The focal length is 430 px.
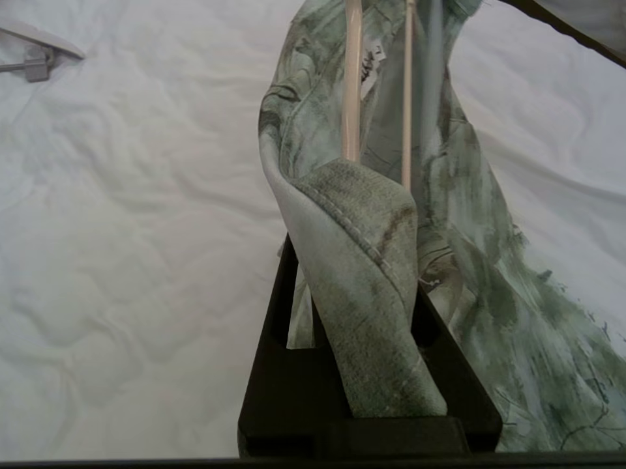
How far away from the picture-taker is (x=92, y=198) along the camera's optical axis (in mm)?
435

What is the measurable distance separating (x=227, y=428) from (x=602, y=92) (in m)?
0.498

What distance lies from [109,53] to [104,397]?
43.3 centimetres

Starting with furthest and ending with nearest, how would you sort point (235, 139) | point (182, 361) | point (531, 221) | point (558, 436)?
point (235, 139) → point (531, 221) → point (182, 361) → point (558, 436)

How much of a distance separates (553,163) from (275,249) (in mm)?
285

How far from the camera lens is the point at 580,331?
1.044ft

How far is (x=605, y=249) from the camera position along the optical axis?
1.250 feet

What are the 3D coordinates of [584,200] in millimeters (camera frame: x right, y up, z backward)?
(253, 31, -404)

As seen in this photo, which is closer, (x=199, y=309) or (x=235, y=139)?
(x=199, y=309)

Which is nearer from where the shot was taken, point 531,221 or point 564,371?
point 564,371

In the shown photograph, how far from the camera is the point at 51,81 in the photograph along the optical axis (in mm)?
525

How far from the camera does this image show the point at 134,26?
56.3cm

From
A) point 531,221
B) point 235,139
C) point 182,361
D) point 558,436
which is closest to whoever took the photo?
point 558,436

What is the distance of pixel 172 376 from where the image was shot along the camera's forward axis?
33.8 centimetres

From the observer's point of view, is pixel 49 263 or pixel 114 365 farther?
pixel 49 263

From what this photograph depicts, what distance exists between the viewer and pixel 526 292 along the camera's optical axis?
332mm

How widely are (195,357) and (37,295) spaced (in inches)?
6.70

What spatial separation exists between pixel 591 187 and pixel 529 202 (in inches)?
2.43

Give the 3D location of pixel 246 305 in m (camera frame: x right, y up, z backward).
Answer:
(-0.057, -0.060, -0.361)

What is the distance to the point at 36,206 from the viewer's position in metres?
0.433

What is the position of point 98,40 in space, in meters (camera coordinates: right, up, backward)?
(-0.286, 0.258, -0.556)

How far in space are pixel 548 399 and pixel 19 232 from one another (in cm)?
49.0

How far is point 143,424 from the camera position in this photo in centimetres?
32.1
